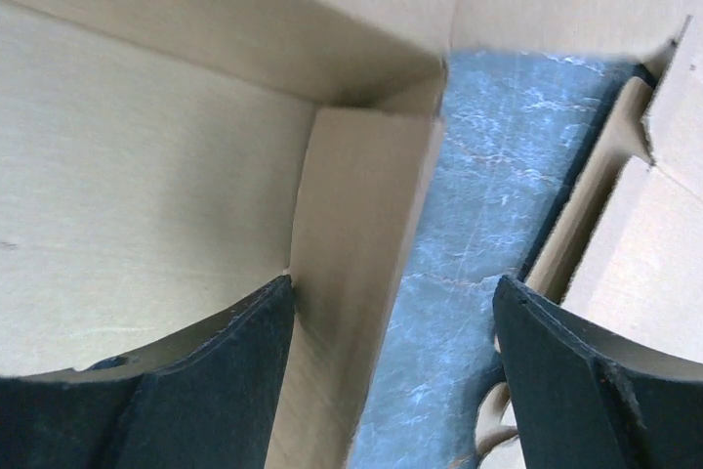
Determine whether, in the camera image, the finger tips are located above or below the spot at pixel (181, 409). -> above
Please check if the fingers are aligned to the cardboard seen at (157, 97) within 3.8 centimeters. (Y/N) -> N
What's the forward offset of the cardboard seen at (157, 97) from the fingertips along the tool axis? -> 3.5 centimeters
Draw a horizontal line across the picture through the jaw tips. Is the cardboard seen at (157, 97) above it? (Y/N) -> Y
